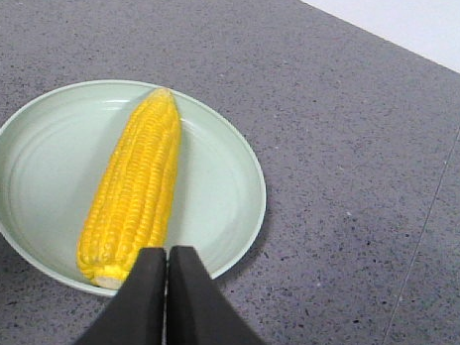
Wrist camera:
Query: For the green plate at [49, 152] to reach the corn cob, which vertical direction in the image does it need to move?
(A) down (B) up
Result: (A) down
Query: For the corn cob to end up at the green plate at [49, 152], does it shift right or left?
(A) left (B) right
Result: (A) left
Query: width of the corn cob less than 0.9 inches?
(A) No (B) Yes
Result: (A) No
